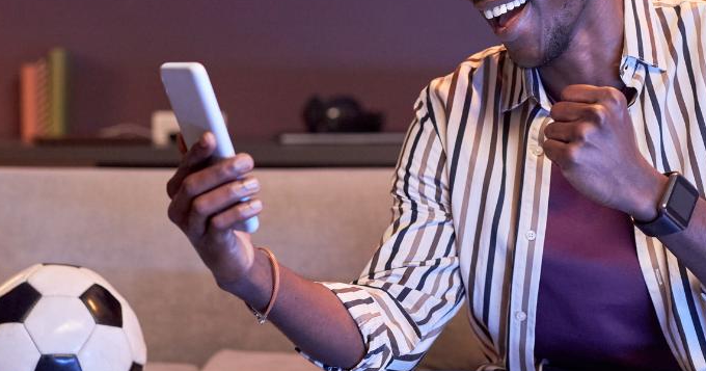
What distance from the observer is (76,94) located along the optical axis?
358cm

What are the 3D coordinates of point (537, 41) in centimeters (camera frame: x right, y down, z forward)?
(25, -19, 165)

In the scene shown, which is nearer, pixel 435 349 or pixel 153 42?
pixel 435 349

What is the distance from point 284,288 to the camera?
4.93 ft

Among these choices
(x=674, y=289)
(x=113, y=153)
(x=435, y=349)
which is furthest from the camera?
(x=113, y=153)

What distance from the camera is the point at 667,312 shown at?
158 cm

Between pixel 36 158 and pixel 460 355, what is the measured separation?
1406 mm

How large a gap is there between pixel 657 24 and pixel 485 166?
1.03ft

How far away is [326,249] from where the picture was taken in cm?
249

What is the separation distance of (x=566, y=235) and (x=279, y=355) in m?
0.94

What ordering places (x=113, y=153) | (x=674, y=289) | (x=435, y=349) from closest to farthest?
(x=674, y=289)
(x=435, y=349)
(x=113, y=153)

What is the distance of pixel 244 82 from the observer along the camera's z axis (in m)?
3.55

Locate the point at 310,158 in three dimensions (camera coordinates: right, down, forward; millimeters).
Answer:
(-104, -67, 3079)

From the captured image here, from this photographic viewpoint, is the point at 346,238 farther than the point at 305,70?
No

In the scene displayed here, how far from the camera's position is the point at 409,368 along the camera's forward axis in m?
1.64

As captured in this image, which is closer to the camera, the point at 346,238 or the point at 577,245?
the point at 577,245

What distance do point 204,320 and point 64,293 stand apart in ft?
1.73

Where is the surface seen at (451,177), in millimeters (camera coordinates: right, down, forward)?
(141, -12, 1776)

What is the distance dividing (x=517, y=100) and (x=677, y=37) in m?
0.24

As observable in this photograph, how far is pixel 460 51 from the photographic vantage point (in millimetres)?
3507

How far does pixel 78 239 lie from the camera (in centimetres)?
253

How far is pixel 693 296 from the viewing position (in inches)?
61.7

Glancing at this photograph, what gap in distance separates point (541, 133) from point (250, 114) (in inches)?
75.0
